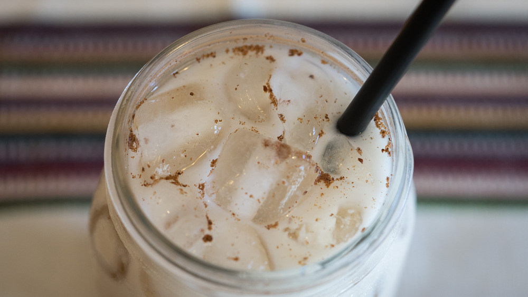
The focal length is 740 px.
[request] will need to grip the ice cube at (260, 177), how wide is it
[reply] I'd say 2.7 cm.
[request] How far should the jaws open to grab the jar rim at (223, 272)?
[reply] About 7.4 cm across.
